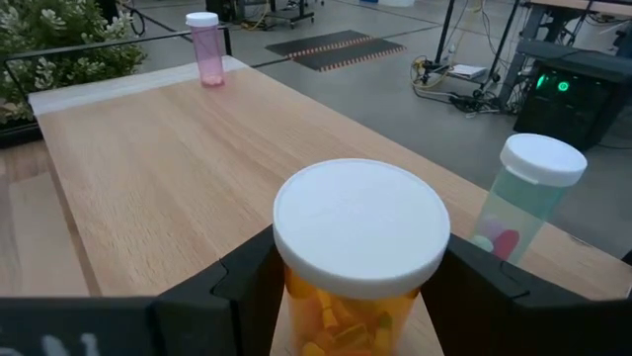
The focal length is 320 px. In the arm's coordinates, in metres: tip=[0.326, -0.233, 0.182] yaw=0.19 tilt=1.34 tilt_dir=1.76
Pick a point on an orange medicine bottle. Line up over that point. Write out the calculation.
Orange medicine bottle: pixel (360, 246)
Going straight down, the gripper lands at: (349, 234)
Error right in the image ~ -0.001 m
Error up in the image ~ -0.025 m
Image right, in the arm's axes = (cos(yaw), sin(yaw)) = (cos(0.19), sin(0.19)) = (0.982, 0.189)
Image up, in the arm's axes = (-sin(yaw), cos(yaw)) = (-0.189, 0.982)
Move = error right * image right + error up * image up = -0.001 * (0.982, 0.189) + (-0.025) * (-0.189, 0.982) = (0.004, -0.025) m
Target = tip + move = (0.326, -0.233) + (0.004, -0.025) = (0.330, -0.258) m
Length of the move = sqrt(0.004**2 + (-0.025)**2) = 0.025 m
Already lined up (within 0.02 m)? 0.025 >= 0.02, so no
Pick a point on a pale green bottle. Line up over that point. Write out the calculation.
Pale green bottle: pixel (518, 198)
Going straight down, the gripper lands at: (349, 234)
Error right in the image ~ 0.065 m
Error up in the image ~ 0.017 m
Image right, in the arm's axes = (cos(yaw), sin(yaw)) = (cos(0.19), sin(0.19)) = (0.982, 0.189)
Image up, in the arm's axes = (-sin(yaw), cos(yaw)) = (-0.189, 0.982)
Move = error right * image right + error up * image up = 0.065 * (0.982, 0.189) + 0.017 * (-0.189, 0.982) = (0.061, 0.029) m
Target = tip + move = (0.326, -0.233) + (0.061, 0.029) = (0.387, -0.204) m
Length of the move = sqrt(0.061**2 + 0.029**2) = 0.068 m
Already lined up (within 0.02 m)? 0.068 >= 0.02, so no
